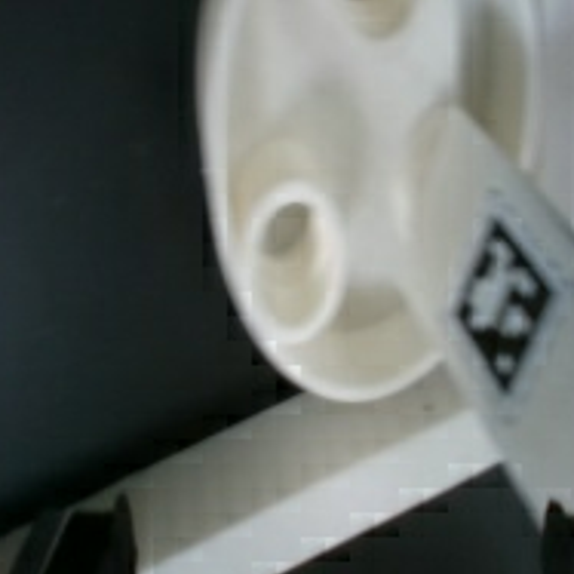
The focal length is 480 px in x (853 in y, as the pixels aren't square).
- I want to know how far pixel (357, 520) is from the camera.
- 18.6 cm
- Give me the depth of pixel (302, 339).
- 15.4 cm
- Depth reading at pixel (440, 81)?
- 16.3 cm
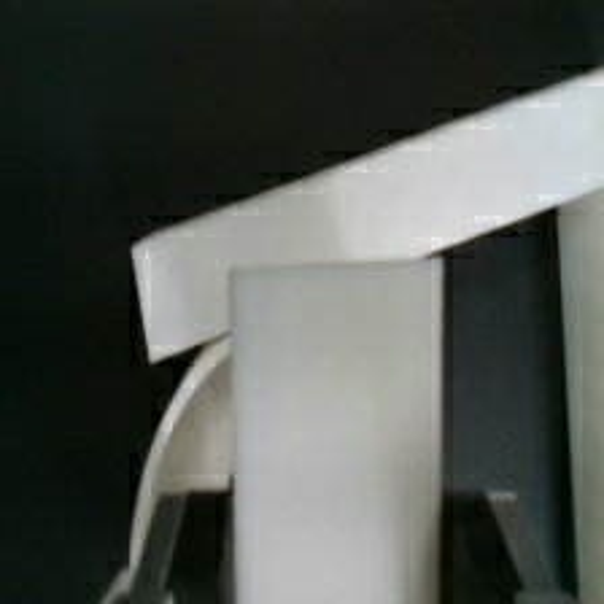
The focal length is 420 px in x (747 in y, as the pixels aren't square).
- I want to know how far pixel (465, 392) is from the camera.
- 17.2 cm
- Give me the depth of pixel (20, 349).
- 15.3 cm
- Depth reading at pixel (564, 66)?
- 16.3 cm
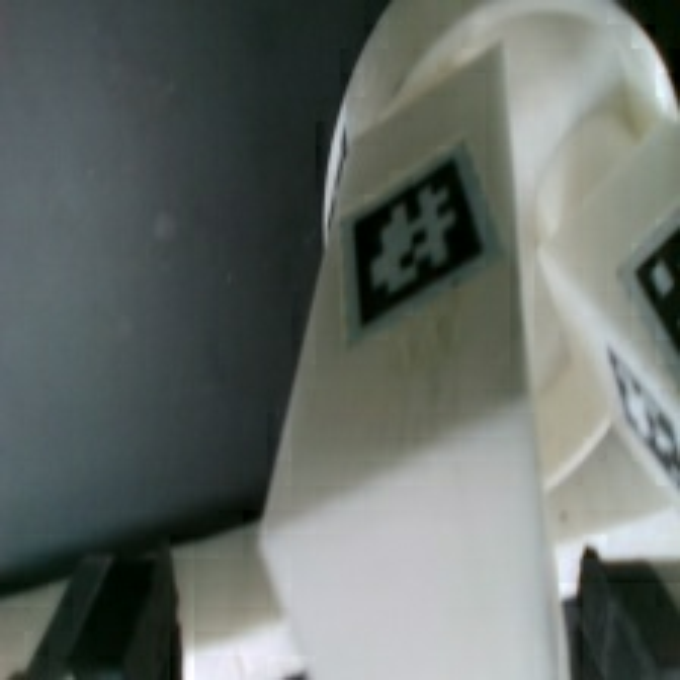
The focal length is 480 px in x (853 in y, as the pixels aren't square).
- I want to know how far pixel (547, 295) is from the camera.
- 15.8 cm
- Give me the depth of pixel (250, 104).
- 14.5 cm
- Depth reading at pixel (141, 262)?
- 16.1 cm
